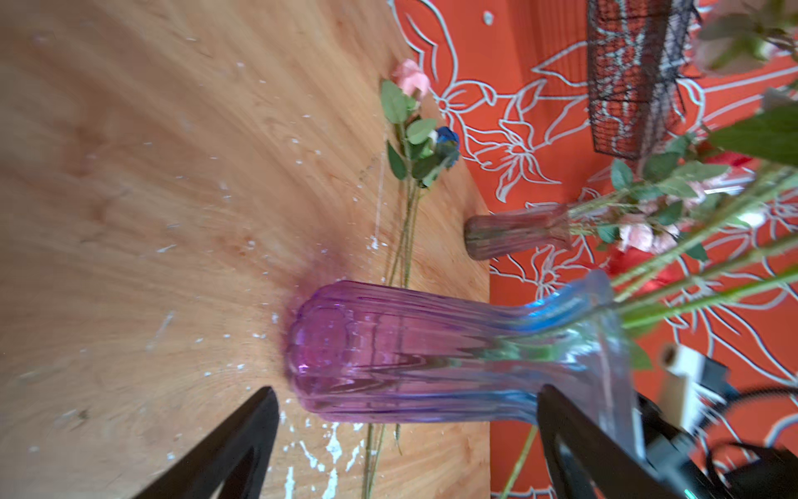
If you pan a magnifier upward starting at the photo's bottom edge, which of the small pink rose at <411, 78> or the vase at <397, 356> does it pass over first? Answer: the vase
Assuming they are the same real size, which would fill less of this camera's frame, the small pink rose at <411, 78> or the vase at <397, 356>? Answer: the small pink rose
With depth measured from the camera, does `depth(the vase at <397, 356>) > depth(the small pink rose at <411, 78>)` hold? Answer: no
